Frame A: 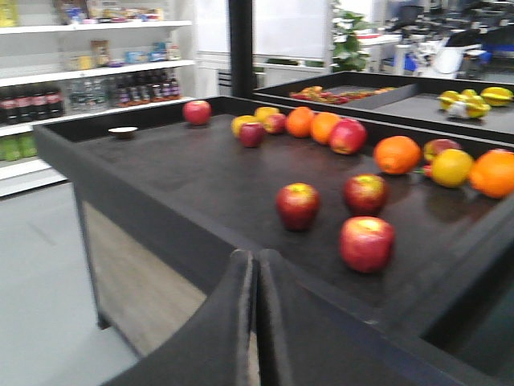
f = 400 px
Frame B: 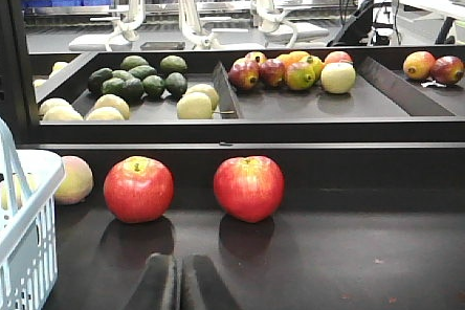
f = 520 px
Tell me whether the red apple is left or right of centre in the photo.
left
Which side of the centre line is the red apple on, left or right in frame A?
right
